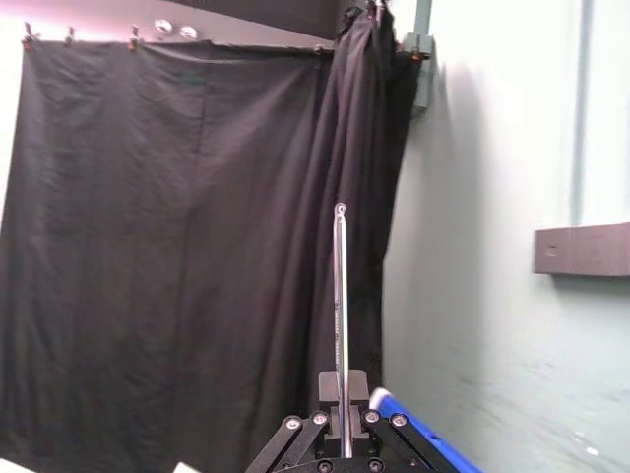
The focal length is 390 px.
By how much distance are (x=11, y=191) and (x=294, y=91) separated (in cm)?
107.7

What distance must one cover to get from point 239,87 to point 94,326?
963 millimetres

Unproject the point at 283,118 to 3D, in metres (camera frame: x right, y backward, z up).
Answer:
(-0.120, -1.334, 0.427)

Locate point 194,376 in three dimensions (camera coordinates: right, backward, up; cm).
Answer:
(-40.3, -125.0, -43.5)

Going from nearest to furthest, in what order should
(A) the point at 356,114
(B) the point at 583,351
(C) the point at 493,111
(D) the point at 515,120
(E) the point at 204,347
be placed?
(B) the point at 583,351 → (D) the point at 515,120 → (C) the point at 493,111 → (A) the point at 356,114 → (E) the point at 204,347

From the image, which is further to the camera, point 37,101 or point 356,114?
point 37,101

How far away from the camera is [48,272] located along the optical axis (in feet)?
4.386

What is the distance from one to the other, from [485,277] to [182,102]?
3.744ft

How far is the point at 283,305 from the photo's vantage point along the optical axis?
1129mm

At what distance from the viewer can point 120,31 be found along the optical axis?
9.076 ft

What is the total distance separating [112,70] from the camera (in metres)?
1.424

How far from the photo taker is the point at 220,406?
120.4 cm

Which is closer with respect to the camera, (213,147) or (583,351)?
(583,351)

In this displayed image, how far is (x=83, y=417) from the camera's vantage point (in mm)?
1267

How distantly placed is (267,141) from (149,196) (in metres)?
0.448

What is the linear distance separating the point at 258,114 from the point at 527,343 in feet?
3.454

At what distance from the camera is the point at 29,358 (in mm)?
1308

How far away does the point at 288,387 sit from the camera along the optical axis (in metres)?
1.094

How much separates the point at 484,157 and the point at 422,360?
24.11 inches

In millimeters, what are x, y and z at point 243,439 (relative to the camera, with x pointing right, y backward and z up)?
(-223, -1142, -582)

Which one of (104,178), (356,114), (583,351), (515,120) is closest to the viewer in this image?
(583,351)

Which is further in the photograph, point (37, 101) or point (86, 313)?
point (37, 101)

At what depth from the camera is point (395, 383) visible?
1313 mm
